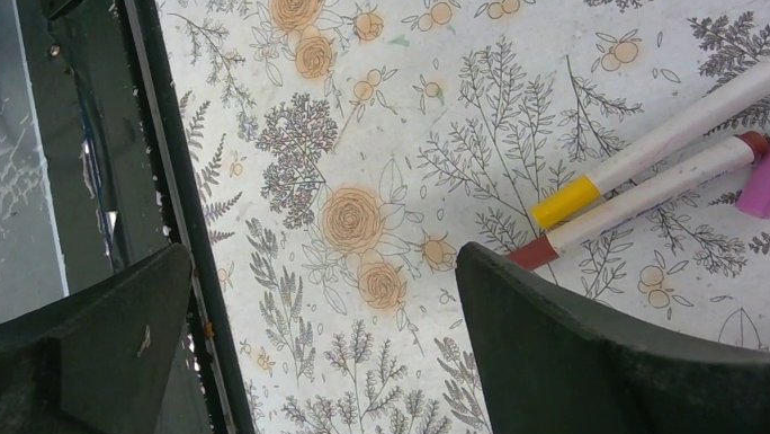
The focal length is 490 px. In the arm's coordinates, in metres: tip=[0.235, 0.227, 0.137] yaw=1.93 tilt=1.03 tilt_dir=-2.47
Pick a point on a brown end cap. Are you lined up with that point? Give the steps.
Brown end cap: at (753, 138)
Going straight down, the gripper lands at: (439, 243)
Offset right in the picture ~ 0.135 m
Offset up in the picture ~ 0.043 m
Picture right, in the arm's axes = (cos(yaw), sin(yaw)) = (cos(1.93), sin(1.93)) = (-0.352, 0.936)
Picture up, in the arm's axes = (-sin(yaw), cos(yaw)) = (-0.936, -0.352)
Move = offset right * picture right + offset up * picture up = 0.135 * (-0.352, 0.936) + 0.043 * (-0.936, -0.352) = (-0.088, 0.111) m
Goal = tip + move = (0.235, 0.227) + (-0.088, 0.111) = (0.147, 0.338) m
Length of the move = sqrt((-0.088)**2 + 0.111**2) = 0.142 m
Lined up (within 0.02 m)? 0.142 >= 0.02, so no
